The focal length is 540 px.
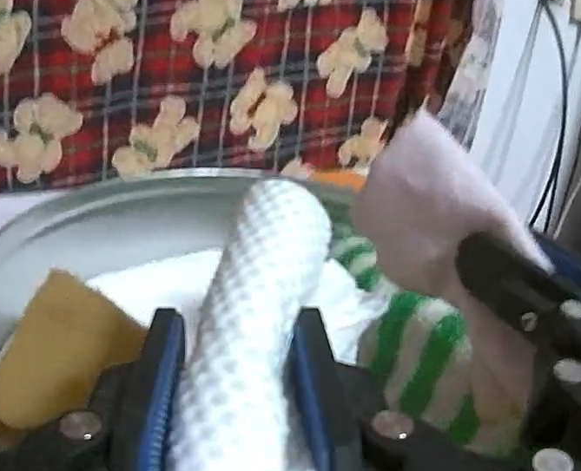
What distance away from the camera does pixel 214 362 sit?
96mm

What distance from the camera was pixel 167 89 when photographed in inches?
16.35

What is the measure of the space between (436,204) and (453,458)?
4.05 inches

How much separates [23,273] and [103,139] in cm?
20.9

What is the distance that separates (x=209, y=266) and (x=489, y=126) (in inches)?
19.25

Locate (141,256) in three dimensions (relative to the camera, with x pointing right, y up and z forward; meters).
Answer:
(-0.092, -0.014, 0.319)

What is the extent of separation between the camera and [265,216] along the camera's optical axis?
13.3cm

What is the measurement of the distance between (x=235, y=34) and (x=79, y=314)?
11.98 inches

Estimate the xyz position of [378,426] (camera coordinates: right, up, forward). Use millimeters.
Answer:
(15, -32, 84)

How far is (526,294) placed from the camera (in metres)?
0.13

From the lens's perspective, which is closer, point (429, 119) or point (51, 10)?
point (429, 119)

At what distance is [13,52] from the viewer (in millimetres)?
327

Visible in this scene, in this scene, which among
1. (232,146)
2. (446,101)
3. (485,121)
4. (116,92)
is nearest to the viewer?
(116,92)

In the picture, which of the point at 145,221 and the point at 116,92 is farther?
the point at 116,92

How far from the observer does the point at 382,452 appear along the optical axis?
3.08 inches

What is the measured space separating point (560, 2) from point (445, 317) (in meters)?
0.64

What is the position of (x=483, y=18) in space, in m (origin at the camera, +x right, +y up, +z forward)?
(0.205, 0.220, 0.494)

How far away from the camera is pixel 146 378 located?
90 mm

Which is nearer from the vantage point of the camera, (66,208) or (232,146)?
(66,208)

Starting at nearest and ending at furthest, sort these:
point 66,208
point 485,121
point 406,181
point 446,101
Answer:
point 406,181 → point 66,208 → point 446,101 → point 485,121

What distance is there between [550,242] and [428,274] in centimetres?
4.1

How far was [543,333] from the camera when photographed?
12.1 cm

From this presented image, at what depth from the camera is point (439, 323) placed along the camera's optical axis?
0.21 meters
